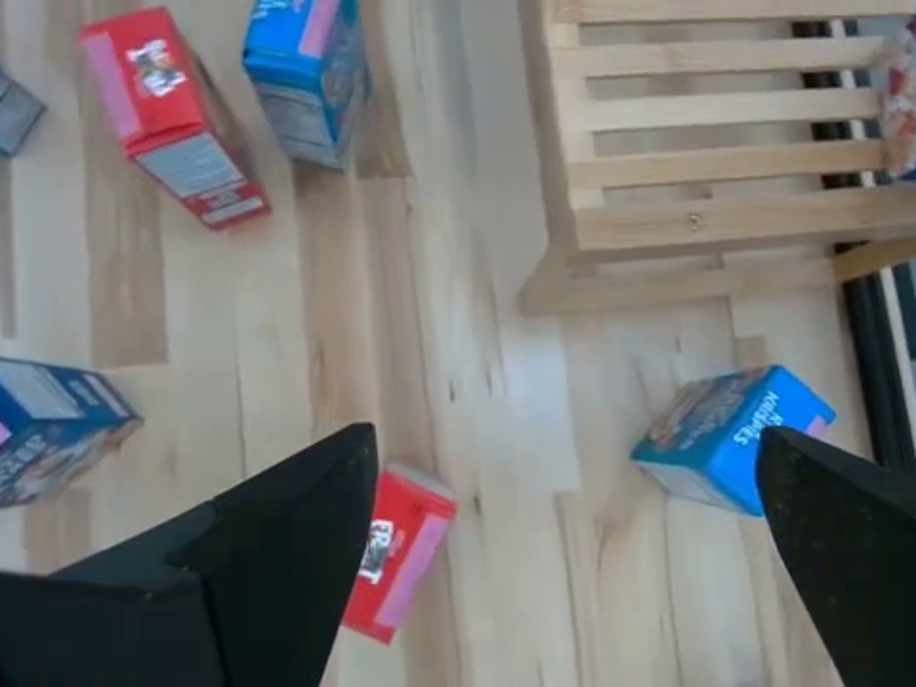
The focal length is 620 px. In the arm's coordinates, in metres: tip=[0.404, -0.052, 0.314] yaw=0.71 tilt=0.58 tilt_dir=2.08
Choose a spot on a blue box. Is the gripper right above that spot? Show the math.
Blue box: at (733, 443)
Spot straight below the gripper: (464, 475)
Gap right in the image ≈ 0.138 m
Gap up in the image ≈ 0.016 m
Image right, in the arm's axes = (cos(yaw), sin(yaw)) = (cos(0.71), sin(0.71)) = (0.758, 0.652)
Image up, in the arm's axes = (-sin(yaw), cos(yaw)) = (-0.652, 0.758)
Move = gap right × image right + gap up × image up = 0.138 × (0.758, 0.652) + 0.016 × (-0.652, 0.758) = (0.094, 0.102) m
Goal = tip + move = (0.404, -0.052) + (0.094, 0.102) = (0.498, 0.050) m
Distance to move = √(0.094² + 0.102²) = 0.139 m
Lined up (within 0.02 m)? 0.139 ≥ 0.02, so no
